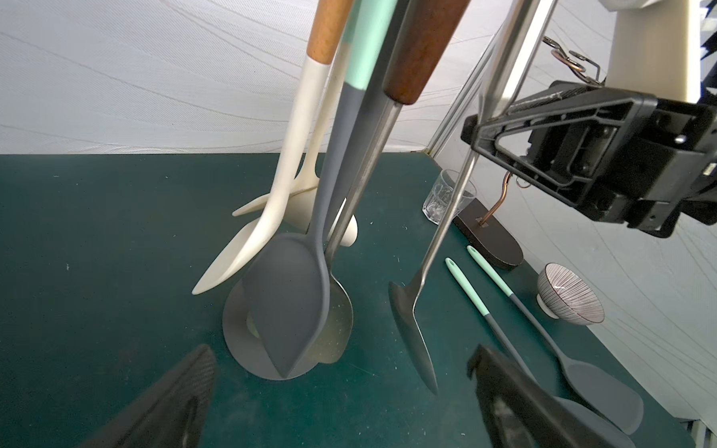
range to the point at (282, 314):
8.3 in.
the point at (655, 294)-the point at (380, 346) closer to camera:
The point at (380, 346).
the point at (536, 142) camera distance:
6.3 in.
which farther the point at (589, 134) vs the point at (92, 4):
The point at (92, 4).
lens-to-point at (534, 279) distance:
23.3 in.
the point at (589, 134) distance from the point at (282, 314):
8.8 in.
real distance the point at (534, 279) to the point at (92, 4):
32.0 in.
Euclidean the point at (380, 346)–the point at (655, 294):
20.9 in.
